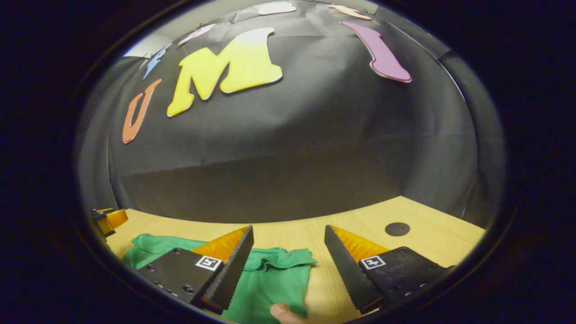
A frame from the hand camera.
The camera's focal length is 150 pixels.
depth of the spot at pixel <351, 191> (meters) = 0.303
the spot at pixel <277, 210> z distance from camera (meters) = 0.311
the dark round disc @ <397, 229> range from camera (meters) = 0.196
